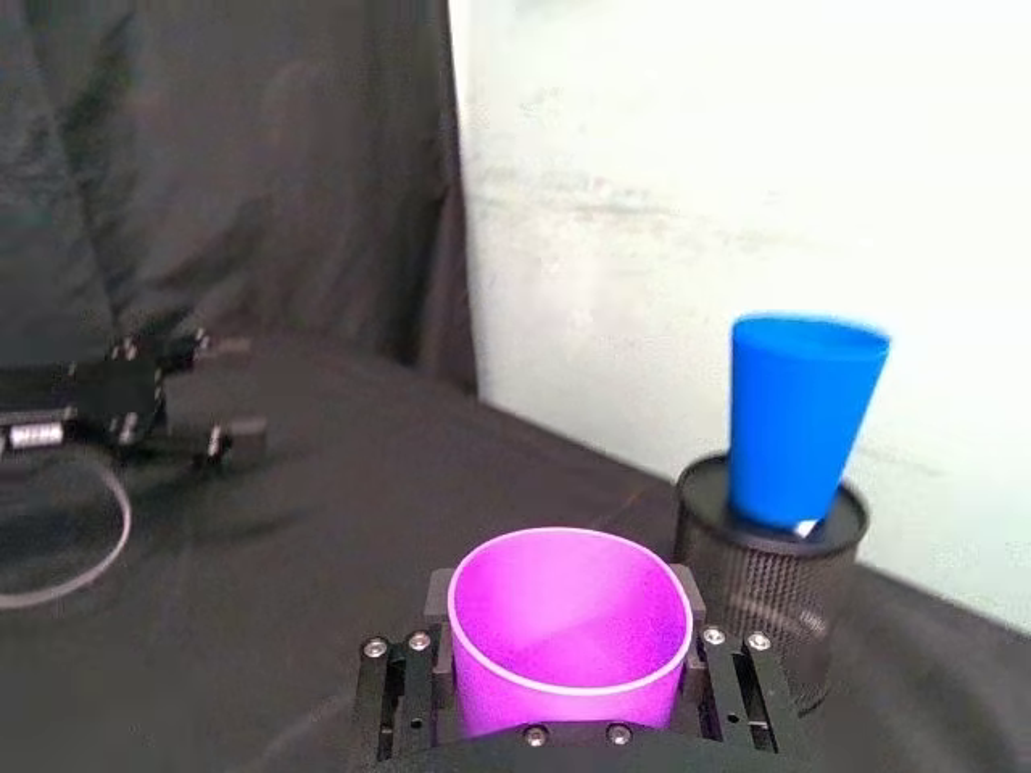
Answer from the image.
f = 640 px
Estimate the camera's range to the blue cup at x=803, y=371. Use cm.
24cm from the camera.
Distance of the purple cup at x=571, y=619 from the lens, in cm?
The purple cup at x=571, y=619 sits about 16cm away.
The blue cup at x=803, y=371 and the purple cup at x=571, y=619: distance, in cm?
Just about 14cm.
